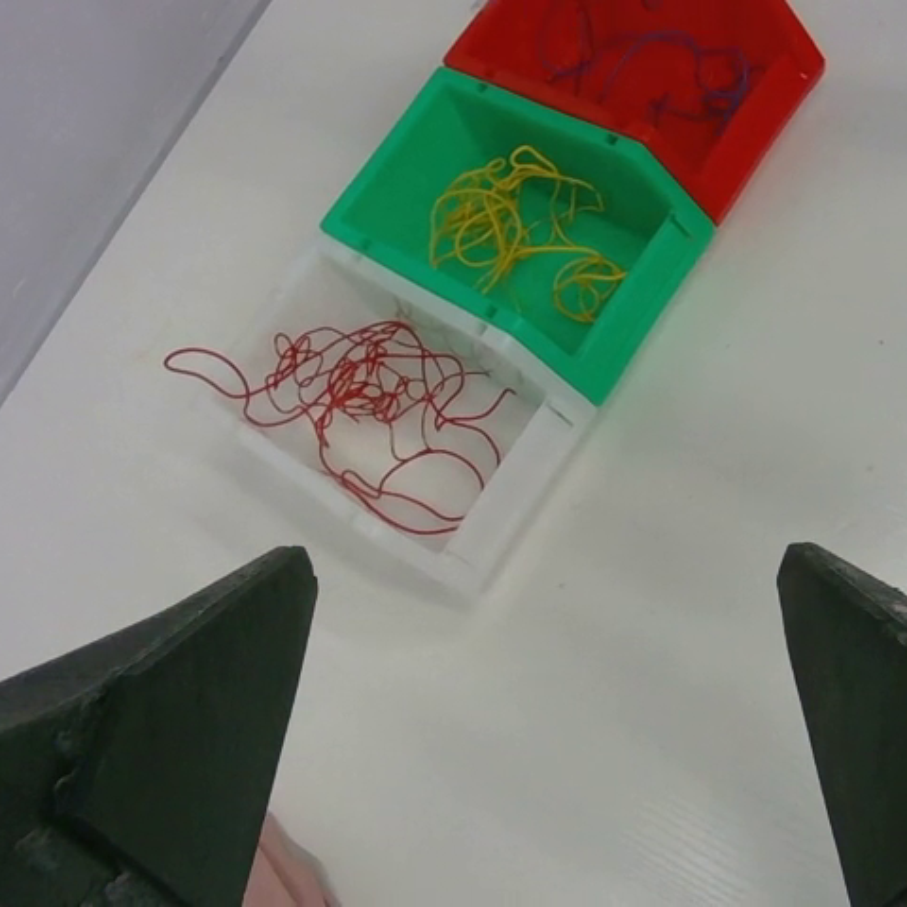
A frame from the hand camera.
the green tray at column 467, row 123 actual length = 7.3 inches
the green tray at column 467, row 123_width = 4.6 inches
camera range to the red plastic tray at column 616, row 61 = 20.6 inches
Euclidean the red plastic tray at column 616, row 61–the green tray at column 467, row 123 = 4.6 inches
